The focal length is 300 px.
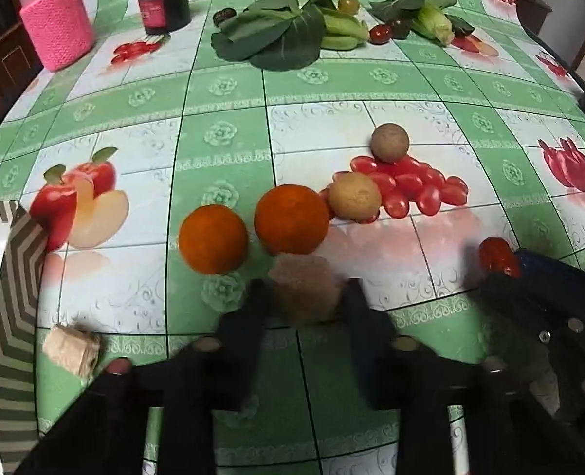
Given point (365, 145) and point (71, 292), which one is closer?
point (71, 292)

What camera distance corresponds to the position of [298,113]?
182 mm

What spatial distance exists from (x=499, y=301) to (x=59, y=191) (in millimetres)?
254

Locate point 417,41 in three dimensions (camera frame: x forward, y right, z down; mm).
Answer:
(246, 131, -204)

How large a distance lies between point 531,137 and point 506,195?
9.2cm

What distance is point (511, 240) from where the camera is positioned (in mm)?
142

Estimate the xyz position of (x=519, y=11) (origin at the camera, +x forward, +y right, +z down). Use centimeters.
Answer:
(31.1, 42.0, -40.6)

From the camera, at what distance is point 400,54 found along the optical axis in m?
0.23

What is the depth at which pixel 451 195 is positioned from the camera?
6.09 inches

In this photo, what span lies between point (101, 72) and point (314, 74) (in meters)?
0.21

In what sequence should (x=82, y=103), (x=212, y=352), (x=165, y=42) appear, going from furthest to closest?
(x=165, y=42) → (x=82, y=103) → (x=212, y=352)

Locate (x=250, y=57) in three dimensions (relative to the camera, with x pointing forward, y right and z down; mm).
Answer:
(209, -35, -143)

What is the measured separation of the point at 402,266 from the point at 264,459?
0.11 m

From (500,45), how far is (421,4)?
0.16m

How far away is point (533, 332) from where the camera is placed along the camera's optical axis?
0.08 meters

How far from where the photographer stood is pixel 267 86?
195mm

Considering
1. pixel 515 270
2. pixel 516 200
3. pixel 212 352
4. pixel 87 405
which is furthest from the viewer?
pixel 516 200

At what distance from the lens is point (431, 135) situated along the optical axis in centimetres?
17.6

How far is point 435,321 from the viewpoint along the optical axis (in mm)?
124

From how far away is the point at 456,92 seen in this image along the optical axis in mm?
202

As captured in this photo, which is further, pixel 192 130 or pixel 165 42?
pixel 165 42

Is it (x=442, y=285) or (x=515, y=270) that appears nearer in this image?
(x=515, y=270)

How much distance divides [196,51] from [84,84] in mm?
118
